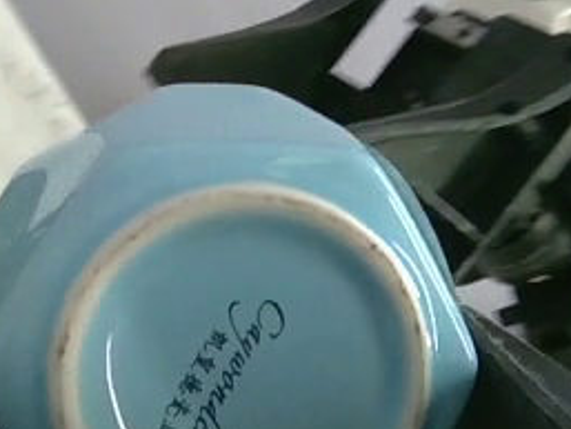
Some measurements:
Q: Does the spot at 434,281 appear closer to the camera than the spot at 549,283 in this picture?
A: Yes.
Q: Range to the spot at 252,303?
A: 0.105 meters.
Q: In this picture, how far from the camera is the spot at 301,78?
A: 0.354 meters.
Q: Given 0.07 meters, is the spot at 83,150 nearer the camera than that?
A: No.
Q: How far is the spot at 9,238 from me, looking through this camera?
A: 0.112 meters.
Q: How far is the spot at 472,330 from where the picture was taken?
A: 0.127 meters.
Q: how far is the spot at 434,281 from the spot at 83,150 in real life
A: 0.049 meters.
